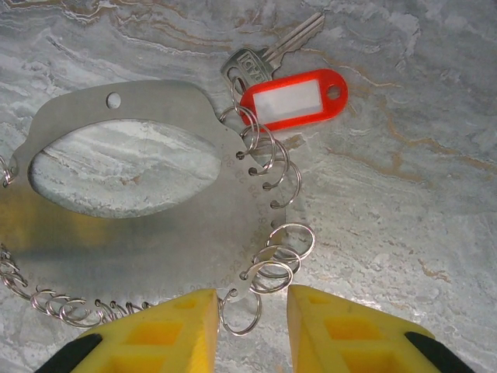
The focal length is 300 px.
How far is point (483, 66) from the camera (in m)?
0.123
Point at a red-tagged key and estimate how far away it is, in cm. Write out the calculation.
Location: (313, 96)
Edges: (252, 110), (347, 89)
Size in pixels = sqrt((347 - 252)**2 + (110 - 89)**2) = 97 px
Physical size ~ 4.4 cm
Depth = focal length * physical size / size in pixels = 300 * 4.4 / 97 = 13.6 cm
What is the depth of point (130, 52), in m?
0.154
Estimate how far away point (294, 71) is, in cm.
13.9
